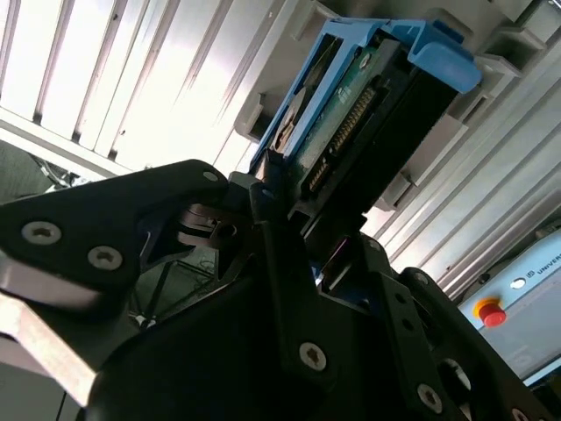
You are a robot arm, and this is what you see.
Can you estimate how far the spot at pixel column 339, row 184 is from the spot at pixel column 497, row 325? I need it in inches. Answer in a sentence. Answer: It comes to 19.1 inches.
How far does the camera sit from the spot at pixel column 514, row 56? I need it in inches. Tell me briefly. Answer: Approximately 12.1 inches.
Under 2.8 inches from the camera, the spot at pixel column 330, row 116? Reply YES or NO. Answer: NO.
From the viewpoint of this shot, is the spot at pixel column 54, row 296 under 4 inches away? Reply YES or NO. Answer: YES.
